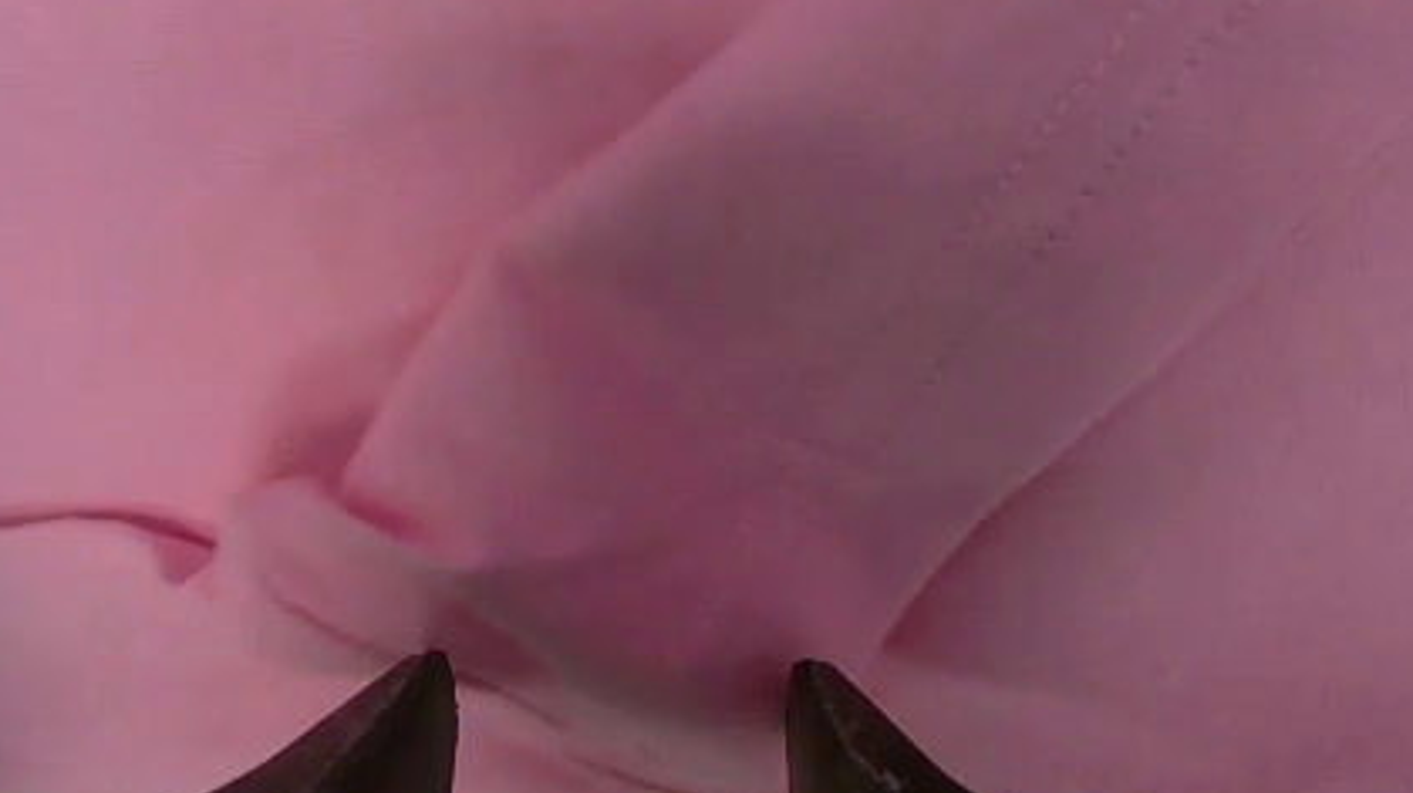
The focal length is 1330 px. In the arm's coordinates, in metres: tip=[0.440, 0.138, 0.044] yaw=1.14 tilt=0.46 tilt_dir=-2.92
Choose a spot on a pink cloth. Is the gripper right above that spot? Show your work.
Pink cloth: at (1050, 217)
Going straight down, the gripper lands at: (654, 619)
Error right in the picture ≈ 0.039 m
Error up in the picture ≈ 0.052 m
Picture right, in the arm's axes = (cos(yaw), sin(yaw)) = (cos(1.14), sin(1.14)) = (0.418, 0.909)
Picture up, in the arm's axes = (-sin(yaw), cos(yaw)) = (-0.909, 0.418)
Move = error right · picture right + error up · picture up = 0.039 · (0.418, 0.909) + 0.052 · (-0.909, 0.418) = (-0.031, 0.057) m
Goal = tip + move = (0.440, 0.138) + (-0.031, 0.057) = (0.409, 0.195) m
Distance to move = √((-0.031)² + 0.057²) = 0.065 m
Lined up (within 0.02 m)? 0.065 ≥ 0.02, so no
